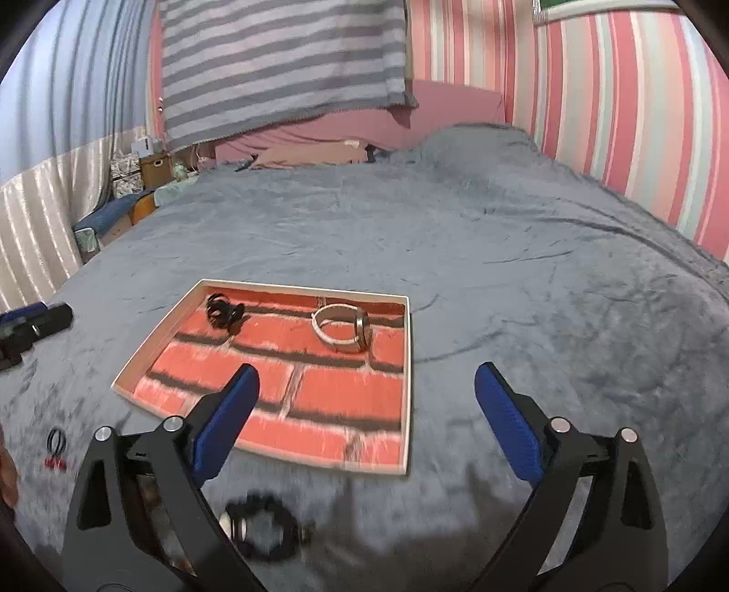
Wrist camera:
<question>Of pixel (306, 475) and pixel (242, 277), which has the smaller depth?</question>
<answer>pixel (306, 475)</answer>
<question>distance from camera to pixel (270, 354) (inches)? Roughly is fine.</question>
<answer>13</answer>
<question>Which is closest to the camera between pixel (434, 446) and pixel (255, 165)?</question>
<answer>pixel (434, 446)</answer>
<question>If you measured straight from pixel (255, 165) to pixel (306, 475) with a ruler, what would you get (inches)? Roughly is fine.</question>
<answer>60</answer>
<question>Say the depth of pixel (464, 119). Give it in inches. Roughly is fine.</question>
<answer>60</answer>
